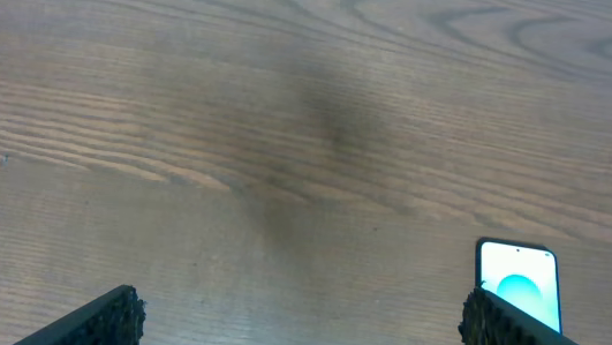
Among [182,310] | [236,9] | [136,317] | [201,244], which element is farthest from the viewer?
[236,9]

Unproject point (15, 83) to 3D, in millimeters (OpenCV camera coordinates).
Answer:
(-305, -93, 389)

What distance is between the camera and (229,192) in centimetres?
36.5

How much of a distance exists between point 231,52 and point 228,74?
30mm

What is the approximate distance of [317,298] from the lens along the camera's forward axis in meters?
0.34

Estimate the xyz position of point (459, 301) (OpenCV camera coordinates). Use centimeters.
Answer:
(14.1, 11.9, 34.3)

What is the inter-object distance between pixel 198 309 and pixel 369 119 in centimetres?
25.3

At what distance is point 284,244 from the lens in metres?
0.35

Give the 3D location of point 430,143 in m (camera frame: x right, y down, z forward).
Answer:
(0.133, -0.031, 0.399)

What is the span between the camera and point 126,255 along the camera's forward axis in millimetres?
337

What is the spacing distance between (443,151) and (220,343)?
28.7 cm

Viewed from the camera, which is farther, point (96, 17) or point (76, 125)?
point (96, 17)

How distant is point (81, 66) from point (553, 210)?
1.713 ft

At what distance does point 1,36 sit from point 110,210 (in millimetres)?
247

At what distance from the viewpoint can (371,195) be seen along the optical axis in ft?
1.23

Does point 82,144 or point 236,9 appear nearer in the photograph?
point 82,144

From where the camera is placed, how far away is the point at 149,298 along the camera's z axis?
325 millimetres

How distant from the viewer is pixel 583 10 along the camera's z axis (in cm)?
48.5

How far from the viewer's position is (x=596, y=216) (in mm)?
383

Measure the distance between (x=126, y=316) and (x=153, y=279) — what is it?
267mm

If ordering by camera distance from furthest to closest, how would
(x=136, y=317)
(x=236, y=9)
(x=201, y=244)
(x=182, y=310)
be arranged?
(x=236, y=9) → (x=201, y=244) → (x=182, y=310) → (x=136, y=317)

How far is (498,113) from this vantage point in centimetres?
41.8

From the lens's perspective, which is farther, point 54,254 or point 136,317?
point 54,254
